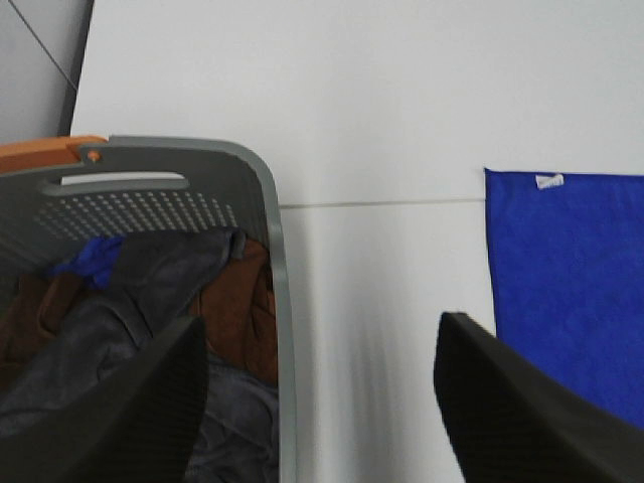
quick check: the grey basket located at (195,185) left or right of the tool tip left
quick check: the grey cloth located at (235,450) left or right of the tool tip left
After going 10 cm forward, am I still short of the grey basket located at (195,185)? Yes.
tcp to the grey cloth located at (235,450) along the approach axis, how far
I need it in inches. 9.1
